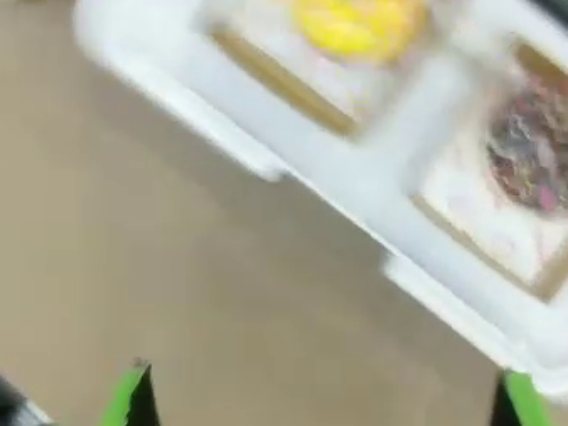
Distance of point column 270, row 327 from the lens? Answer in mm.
The camera sees point column 270, row 327 at a depth of 437 mm.

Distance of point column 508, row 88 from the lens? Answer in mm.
The camera sees point column 508, row 88 at a depth of 403 mm.

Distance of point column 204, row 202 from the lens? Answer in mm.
The camera sees point column 204, row 202 at a depth of 437 mm.

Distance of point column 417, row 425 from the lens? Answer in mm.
The camera sees point column 417, row 425 at a depth of 434 mm.

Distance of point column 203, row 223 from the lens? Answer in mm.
The camera sees point column 203, row 223 at a depth of 437 mm.

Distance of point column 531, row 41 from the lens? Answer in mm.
The camera sees point column 531, row 41 at a depth of 425 mm.

